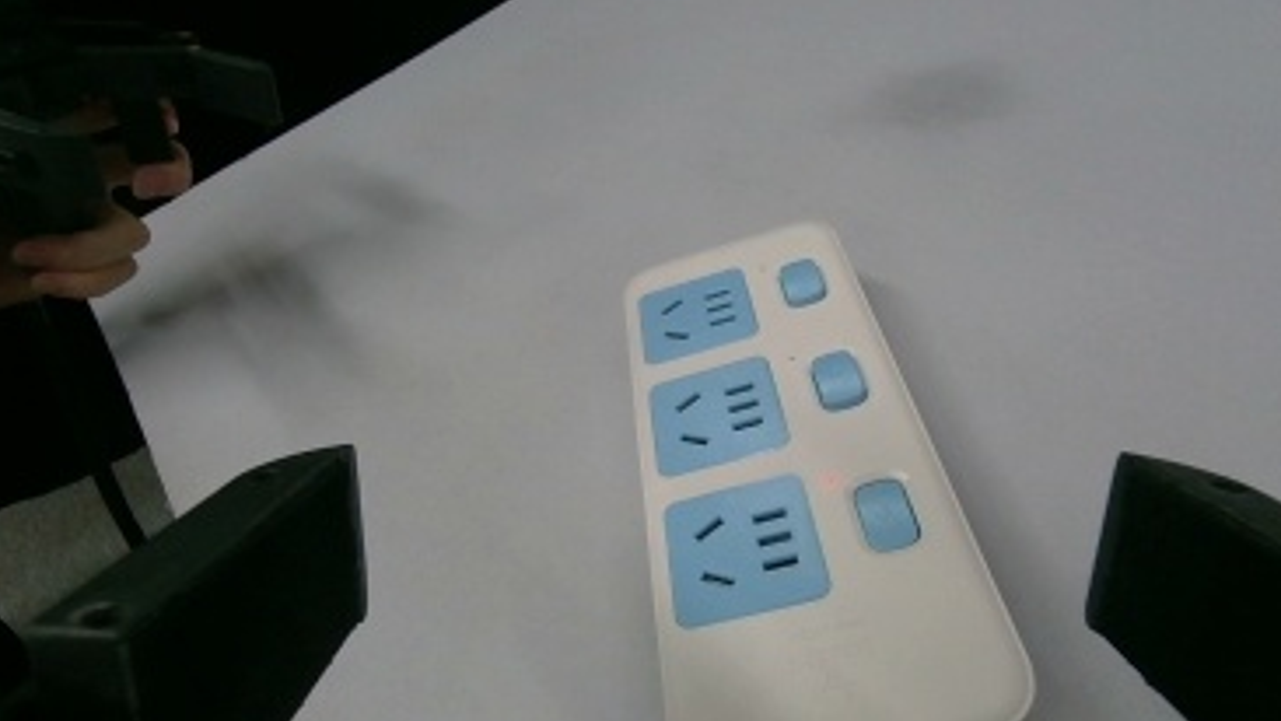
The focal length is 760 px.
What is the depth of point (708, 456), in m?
0.193
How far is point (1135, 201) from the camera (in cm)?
24.5
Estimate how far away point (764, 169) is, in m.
0.326
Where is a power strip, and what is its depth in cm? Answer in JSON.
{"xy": [852, 673], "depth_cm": 14.7}
